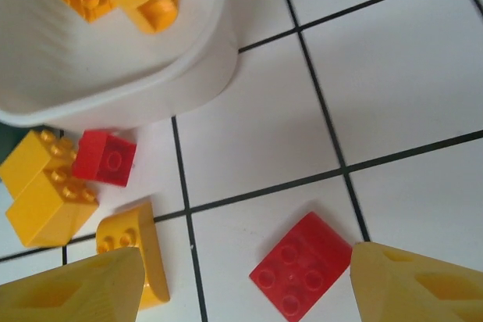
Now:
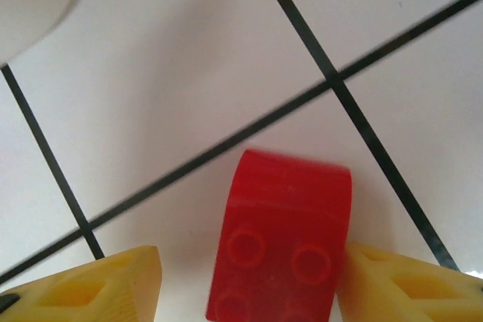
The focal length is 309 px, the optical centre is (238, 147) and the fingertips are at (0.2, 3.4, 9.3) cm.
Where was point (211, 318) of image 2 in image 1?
[251, 277]
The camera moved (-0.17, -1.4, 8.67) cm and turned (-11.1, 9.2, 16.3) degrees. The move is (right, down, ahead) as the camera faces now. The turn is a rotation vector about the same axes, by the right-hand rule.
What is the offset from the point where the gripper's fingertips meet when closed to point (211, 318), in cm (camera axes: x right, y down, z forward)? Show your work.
In image 1: (251, 277)
Lens distortion: small
Corrected for the turn = (251, 277) rotated by (11.1, -9.2, -16.3) degrees = (228, 210)
Disparity in y = 210 - 318 = -108 px
Pixels from centre = 210 - 147 = 63 px
Depth = (focal length * move down - pixels from centre * move ahead) / disparity = (309 * (-1.4) - 63 * 8.67) / (-108) = (-432.6 - 546.21) / (-108) = -978.81 / (-108) = 9.1 cm
Right of the camera = (x - centre x) * depth / focal length = (211 - 238) * 9.1 / 309 = -0.8 cm
Down from the camera = (y - centre y) * depth / focal length = (318 - 147) * 9.1 / 309 = 5.0 cm
From the fingertips = (right, down, depth) - fingertips = (-0.8, 5.0, 9.1) - (0.2, 3.4, 9.3) = (-1.0, 1.6, -0.2) cm
Between the fingers? maybe
